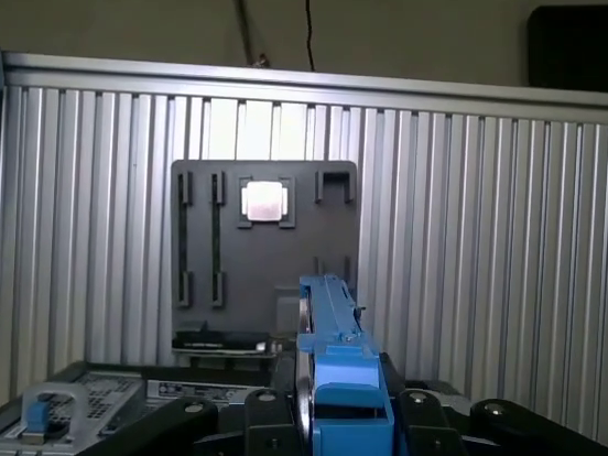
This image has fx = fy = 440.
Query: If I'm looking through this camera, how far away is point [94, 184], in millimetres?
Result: 487
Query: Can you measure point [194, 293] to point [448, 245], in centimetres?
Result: 29.5
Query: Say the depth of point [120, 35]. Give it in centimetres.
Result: 126.4
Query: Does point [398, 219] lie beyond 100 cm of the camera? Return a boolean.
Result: false
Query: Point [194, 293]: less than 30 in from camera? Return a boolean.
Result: true
